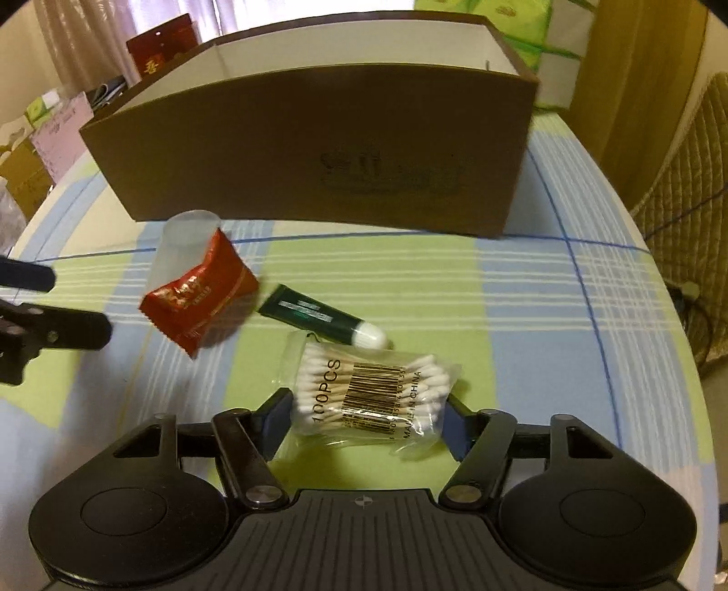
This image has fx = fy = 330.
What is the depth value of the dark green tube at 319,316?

7.2 in

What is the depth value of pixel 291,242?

9.1 in

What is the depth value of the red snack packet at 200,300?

6.8 in

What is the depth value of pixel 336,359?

5.5 in

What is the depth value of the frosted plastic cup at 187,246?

9.5 in

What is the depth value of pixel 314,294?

8.1 in

